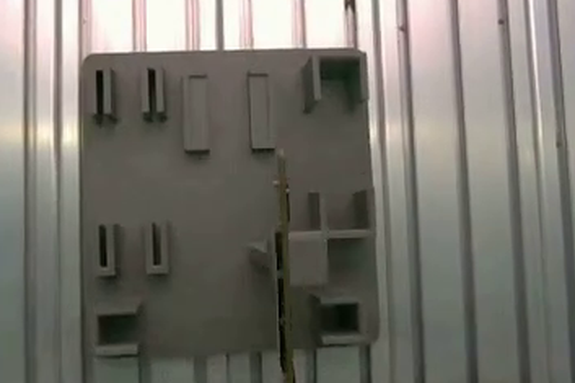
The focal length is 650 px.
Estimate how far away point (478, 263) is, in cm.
47.7
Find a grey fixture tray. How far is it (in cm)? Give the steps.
Position in the image: (183, 129)
Edge pixels: (225, 53), (231, 351)
Apparent size = sqrt((231 - 225)^2 + (351 - 53)^2) = 298 px
True size: about 21.3 cm
Depth = focal length * true size / apparent size = 650 * 21.3 / 298 = 46.5 cm
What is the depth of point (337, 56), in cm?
43.6
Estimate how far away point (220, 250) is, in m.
0.460
